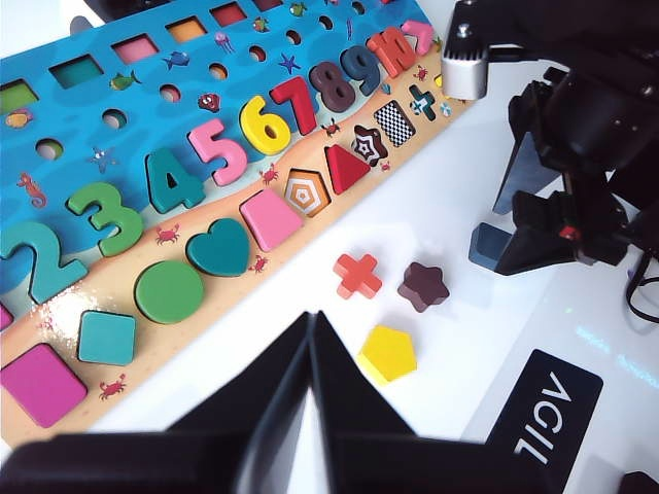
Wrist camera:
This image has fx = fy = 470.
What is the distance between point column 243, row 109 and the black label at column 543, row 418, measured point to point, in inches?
approximately 12.5 in
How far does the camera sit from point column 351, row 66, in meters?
approximately 0.398 m
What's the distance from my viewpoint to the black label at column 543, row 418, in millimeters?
approximately 349 mm
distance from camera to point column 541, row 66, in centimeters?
approximately 53.5 cm
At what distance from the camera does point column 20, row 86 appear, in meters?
approximately 0.285 m
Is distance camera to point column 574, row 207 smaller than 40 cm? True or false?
true
